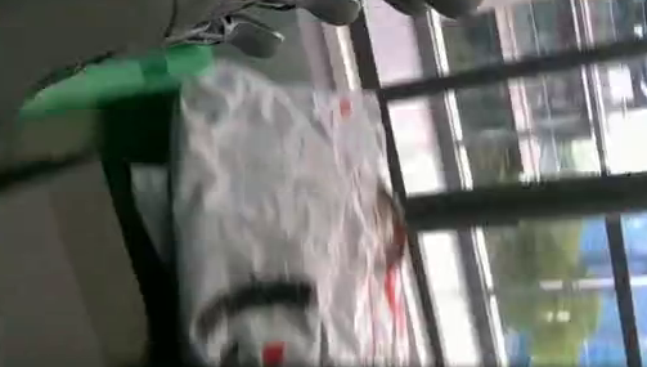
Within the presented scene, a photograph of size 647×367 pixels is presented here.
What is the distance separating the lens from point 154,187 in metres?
0.419

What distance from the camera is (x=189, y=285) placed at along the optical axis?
40.3cm

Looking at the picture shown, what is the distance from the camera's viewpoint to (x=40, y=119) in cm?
34.9

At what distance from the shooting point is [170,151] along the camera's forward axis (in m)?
0.412

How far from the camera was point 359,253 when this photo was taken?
547mm

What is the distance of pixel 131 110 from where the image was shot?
16.40 inches

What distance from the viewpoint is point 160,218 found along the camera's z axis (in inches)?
16.33

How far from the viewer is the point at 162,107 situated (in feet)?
1.460
